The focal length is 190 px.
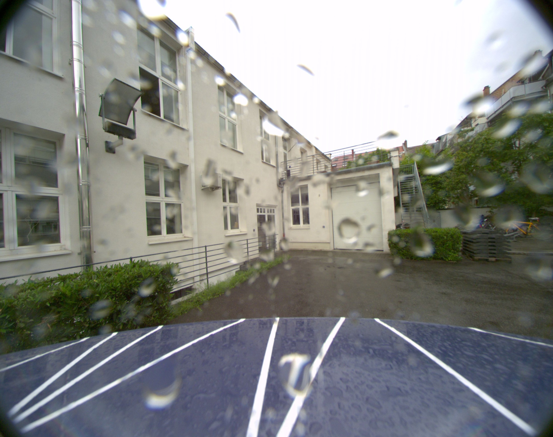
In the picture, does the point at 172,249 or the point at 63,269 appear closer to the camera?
the point at 63,269

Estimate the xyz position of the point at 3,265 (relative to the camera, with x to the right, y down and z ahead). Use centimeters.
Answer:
(-491, 80, 348)

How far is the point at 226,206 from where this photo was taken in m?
8.28

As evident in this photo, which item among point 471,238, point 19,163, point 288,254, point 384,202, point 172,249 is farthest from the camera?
point 288,254

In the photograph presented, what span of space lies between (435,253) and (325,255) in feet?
13.6

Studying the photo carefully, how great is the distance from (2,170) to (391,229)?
11929 mm

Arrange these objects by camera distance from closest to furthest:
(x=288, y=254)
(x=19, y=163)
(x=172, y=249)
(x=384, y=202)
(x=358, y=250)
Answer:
(x=19, y=163) → (x=172, y=249) → (x=384, y=202) → (x=358, y=250) → (x=288, y=254)

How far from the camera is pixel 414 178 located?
1543cm

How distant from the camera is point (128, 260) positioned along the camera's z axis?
485 centimetres

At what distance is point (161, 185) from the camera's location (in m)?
6.02

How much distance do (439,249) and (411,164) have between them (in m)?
13.9

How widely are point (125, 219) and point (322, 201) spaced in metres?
8.17

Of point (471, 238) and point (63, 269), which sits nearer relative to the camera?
point (63, 269)

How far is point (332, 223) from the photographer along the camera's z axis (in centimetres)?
1053

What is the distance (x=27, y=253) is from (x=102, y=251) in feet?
3.62

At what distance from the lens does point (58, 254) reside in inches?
160

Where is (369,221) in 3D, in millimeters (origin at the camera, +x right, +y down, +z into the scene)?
(4605, 31, 9688)

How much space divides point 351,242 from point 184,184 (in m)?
8.25

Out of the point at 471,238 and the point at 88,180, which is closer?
the point at 88,180

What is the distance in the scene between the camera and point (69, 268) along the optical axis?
3.97 m

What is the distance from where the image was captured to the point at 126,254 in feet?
15.8

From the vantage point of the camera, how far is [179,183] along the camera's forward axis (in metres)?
6.51

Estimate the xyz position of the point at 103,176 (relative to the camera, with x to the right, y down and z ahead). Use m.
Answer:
(-4.03, -1.03, 4.49)
